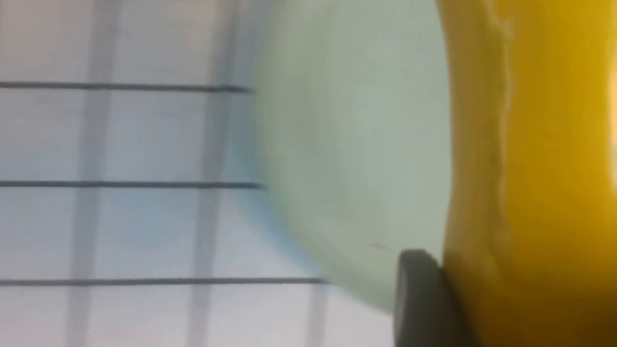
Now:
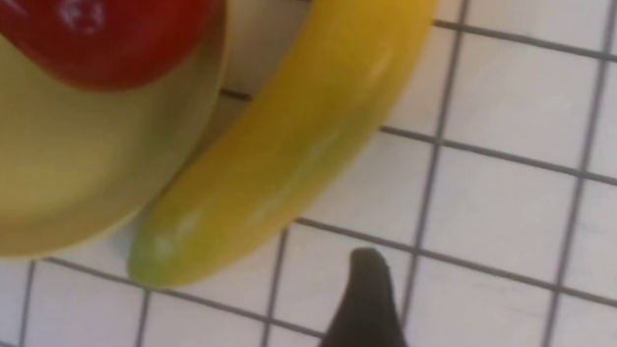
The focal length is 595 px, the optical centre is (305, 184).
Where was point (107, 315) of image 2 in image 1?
out of view
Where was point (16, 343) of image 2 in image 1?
out of view
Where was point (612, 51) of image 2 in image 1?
out of view
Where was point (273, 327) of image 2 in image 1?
out of view
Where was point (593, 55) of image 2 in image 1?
out of view
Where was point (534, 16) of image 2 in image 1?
out of view
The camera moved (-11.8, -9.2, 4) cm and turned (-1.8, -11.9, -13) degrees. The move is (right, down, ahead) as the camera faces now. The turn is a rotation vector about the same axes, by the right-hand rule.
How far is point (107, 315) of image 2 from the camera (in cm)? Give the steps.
In image 1: out of view, so can't triangulate
Depth by eye ≈ 25.7 cm
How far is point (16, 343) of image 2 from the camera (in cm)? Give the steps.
In image 1: out of view, so can't triangulate
Depth by eye ≈ 26.6 cm
